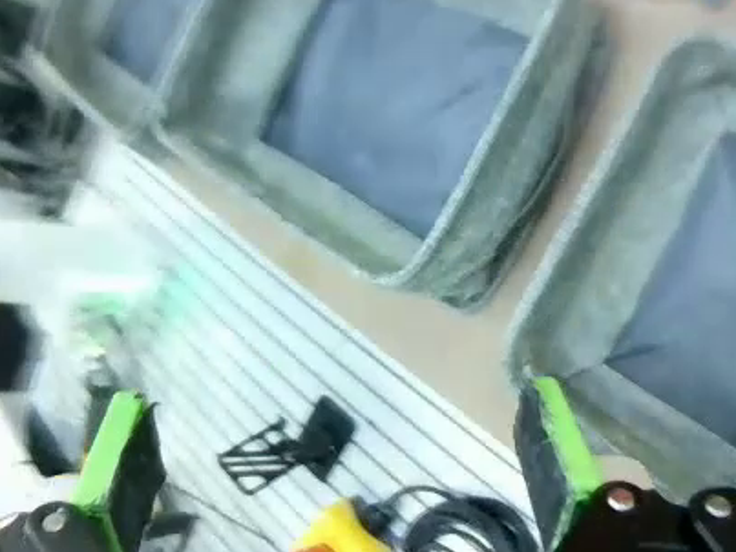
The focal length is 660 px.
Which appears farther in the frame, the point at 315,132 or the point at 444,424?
the point at 444,424

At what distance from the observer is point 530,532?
560mm

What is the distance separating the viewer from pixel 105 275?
2.845 feet

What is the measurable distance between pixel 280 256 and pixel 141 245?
414 mm

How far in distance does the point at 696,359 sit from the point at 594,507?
0.312 m

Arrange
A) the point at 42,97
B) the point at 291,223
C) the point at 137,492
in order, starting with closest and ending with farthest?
1. the point at 137,492
2. the point at 291,223
3. the point at 42,97

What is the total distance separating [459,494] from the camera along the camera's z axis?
613mm

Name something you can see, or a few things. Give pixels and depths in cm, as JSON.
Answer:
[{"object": "Can basket", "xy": [603, 265], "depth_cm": 39.6}]

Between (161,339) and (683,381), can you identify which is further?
(161,339)

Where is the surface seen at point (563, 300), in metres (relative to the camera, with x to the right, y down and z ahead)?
(0.122, 0.016, 0.403)

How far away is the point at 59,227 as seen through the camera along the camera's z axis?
0.852 m

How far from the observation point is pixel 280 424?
0.677 m

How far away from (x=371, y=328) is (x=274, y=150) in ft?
0.575

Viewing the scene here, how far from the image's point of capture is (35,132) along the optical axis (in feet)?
7.513

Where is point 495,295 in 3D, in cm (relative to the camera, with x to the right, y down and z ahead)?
(8.9, 1.4, 45.7)

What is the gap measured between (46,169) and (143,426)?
96.44 inches

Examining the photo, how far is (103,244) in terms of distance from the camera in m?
0.879

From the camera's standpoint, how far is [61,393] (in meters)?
1.000
